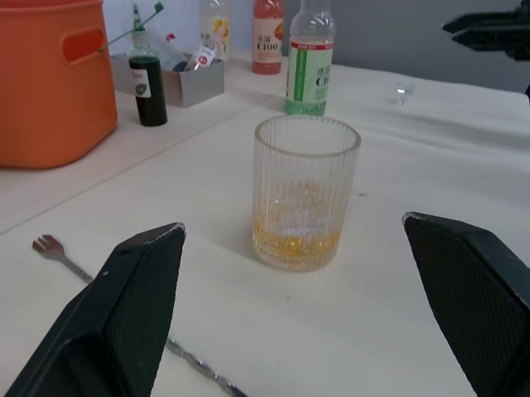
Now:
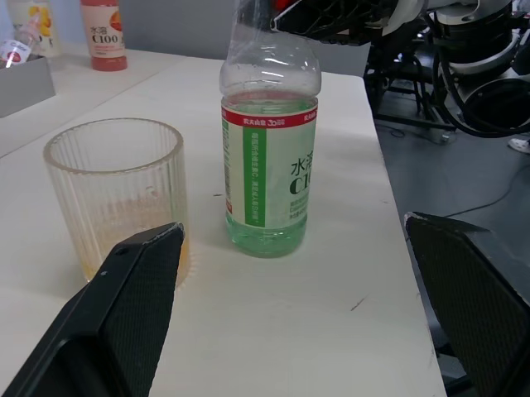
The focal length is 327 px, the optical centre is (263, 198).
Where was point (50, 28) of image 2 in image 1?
[226, 37]
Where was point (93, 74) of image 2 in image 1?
[252, 76]
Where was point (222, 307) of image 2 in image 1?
[361, 291]
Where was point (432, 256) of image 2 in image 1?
on the gripper
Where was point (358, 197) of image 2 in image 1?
[509, 222]
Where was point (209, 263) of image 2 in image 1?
[350, 252]
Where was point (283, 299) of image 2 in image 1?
[419, 300]
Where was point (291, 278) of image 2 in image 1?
hidden
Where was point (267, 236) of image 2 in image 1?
hidden
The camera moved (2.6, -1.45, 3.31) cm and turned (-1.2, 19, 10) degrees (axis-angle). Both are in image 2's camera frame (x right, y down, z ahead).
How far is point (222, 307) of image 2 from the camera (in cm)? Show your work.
Same point in image 1: (361, 291)
Lens distortion: small
Corrected for the turn = (361, 291) rotated by (1.2, -19, -10) degrees = (263, 271)
Parallax in x = 263 - 222 = 41 px
Pixels from centre = 263 - 263 = 0 px
Depth = (focal length * move right - pixels from centre * move ahead) / parallax = (327 * 2.6 - 0 * 3.31) / 41 = (850.2 - 0) / 41 = 850.2 / 41 = 20.7 cm
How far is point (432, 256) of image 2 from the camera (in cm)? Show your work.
Same point in image 1: it moves with the camera, so can't triangulate
Estimated depth: about 8.7 cm
